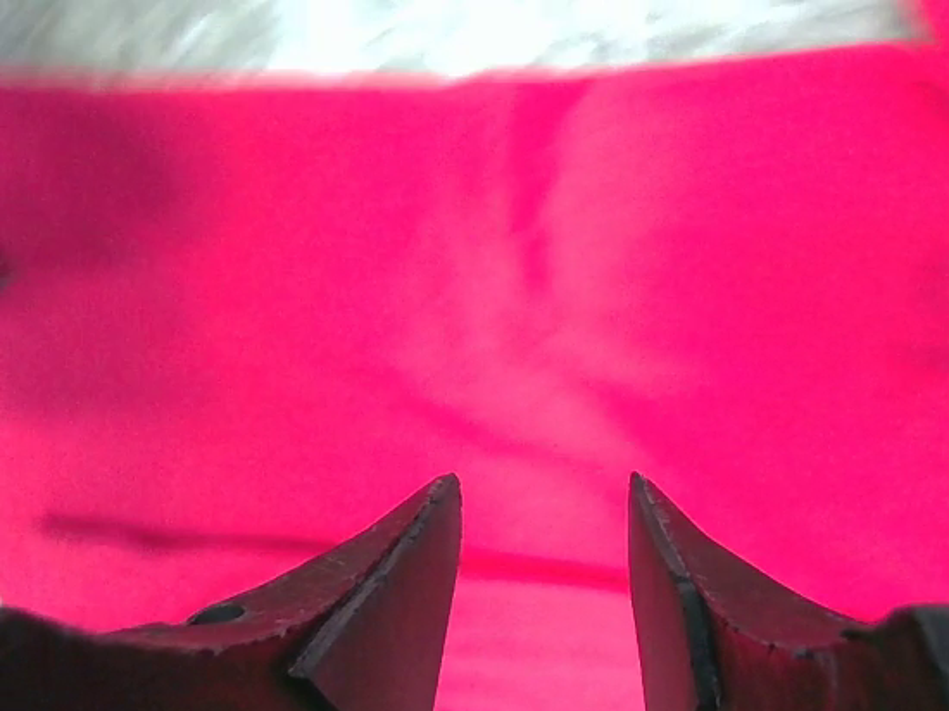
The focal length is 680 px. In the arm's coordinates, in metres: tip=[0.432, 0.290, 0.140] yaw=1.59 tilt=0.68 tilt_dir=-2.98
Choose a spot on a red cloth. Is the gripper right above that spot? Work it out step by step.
Red cloth: at (796, 289)
Going straight down, the gripper lands at: (592, 396)
Gap right in the image: about 0.076 m
Gap up in the image: about 0.042 m
Image right, in the arm's axes = (cos(yaw), sin(yaw)) = (cos(1.59), sin(1.59)) = (-0.019, 1.000)
Image up, in the arm's axes = (-sin(yaw), cos(yaw)) = (-1.000, -0.019)
Move = gap right * image right + gap up * image up = 0.076 * (-0.019, 1.000) + 0.042 * (-1.000, -0.019) = (-0.043, 0.075) m
Target = tip + move = (0.432, 0.290) + (-0.043, 0.075) = (0.389, 0.365) m
Length of the move = sqrt((-0.043)^2 + 0.075^2) = 0.086 m
Lined up (within 0.02 m)? 0.086 >= 0.02, so no
